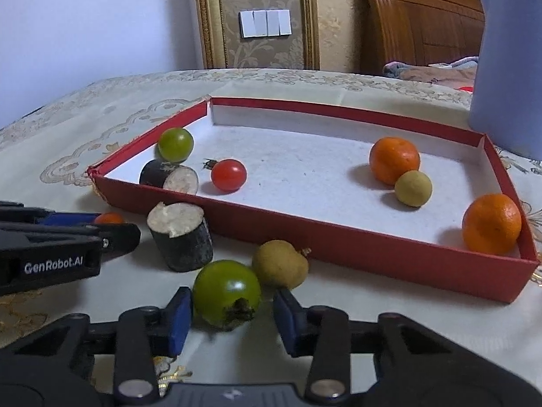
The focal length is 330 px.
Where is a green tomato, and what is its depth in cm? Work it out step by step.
Location: (225, 290)
Edges: (194, 280), (257, 307)
Size in the image = √((257 − 194)² + (307 − 280)²) = 69 px
Physical size ≈ 3.1 cm
Distance = focal length × physical size ÷ size in the image = 330 × 3.1 ÷ 69 = 14.8 cm
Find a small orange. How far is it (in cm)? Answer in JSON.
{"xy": [393, 157], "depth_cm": 23.0}
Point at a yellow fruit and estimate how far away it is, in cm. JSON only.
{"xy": [413, 186], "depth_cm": 21.1}
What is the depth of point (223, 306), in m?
0.14
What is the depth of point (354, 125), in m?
0.31
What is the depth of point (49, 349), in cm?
7.4
